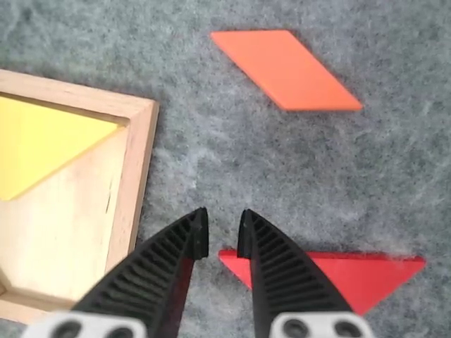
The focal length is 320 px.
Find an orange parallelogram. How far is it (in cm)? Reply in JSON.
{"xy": [285, 67], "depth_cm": 14.2}
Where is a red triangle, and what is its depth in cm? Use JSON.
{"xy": [352, 275], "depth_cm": 14.9}
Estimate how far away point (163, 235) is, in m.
0.105
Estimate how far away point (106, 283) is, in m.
0.084
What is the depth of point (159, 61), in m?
0.155
